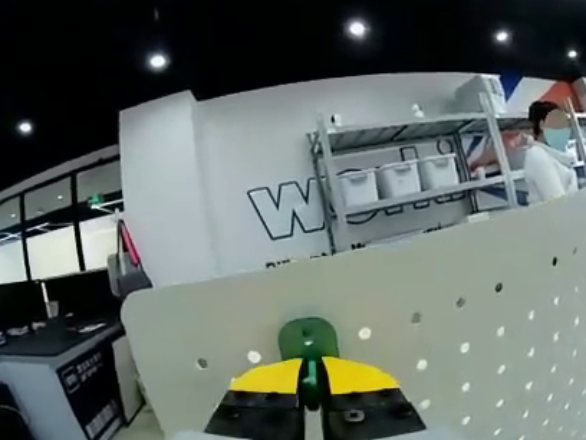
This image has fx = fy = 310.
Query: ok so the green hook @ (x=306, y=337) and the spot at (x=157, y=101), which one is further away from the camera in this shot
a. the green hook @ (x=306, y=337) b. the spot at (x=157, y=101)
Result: b. the spot at (x=157, y=101)
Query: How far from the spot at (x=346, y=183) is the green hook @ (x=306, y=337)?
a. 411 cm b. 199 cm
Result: b. 199 cm
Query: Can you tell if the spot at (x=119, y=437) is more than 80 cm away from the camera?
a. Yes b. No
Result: a. Yes
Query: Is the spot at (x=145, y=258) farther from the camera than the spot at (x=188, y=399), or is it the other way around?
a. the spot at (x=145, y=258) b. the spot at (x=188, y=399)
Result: a. the spot at (x=145, y=258)
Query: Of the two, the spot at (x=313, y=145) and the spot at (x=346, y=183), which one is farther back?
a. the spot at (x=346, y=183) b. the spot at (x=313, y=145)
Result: b. the spot at (x=313, y=145)
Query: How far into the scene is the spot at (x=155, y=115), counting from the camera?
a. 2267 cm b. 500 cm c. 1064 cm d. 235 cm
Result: d. 235 cm
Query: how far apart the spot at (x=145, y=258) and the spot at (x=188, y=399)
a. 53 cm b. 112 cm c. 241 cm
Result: c. 241 cm
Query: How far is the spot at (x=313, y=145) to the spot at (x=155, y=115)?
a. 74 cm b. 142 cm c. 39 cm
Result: b. 142 cm
